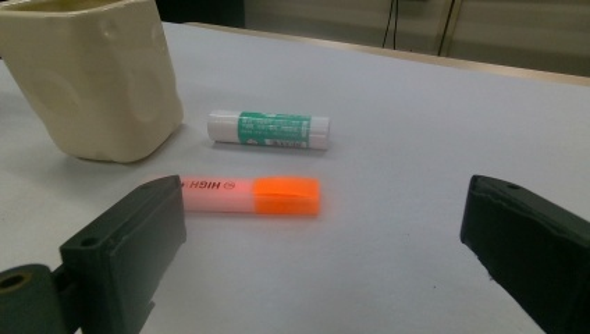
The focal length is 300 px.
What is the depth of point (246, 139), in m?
0.24
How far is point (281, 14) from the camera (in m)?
1.57
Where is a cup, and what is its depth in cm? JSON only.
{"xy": [85, 48], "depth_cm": 17.2}
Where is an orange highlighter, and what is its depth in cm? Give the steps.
Pixel: (276, 195)
Edge pixels: (250, 180), (250, 212)
Size in the image = 212 - 180 = 32 px
Physical size ≈ 2.0 cm
Depth = focal length × physical size / size in the image = 300 × 2.0 / 32 = 18.8 cm
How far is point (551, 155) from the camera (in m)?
0.23
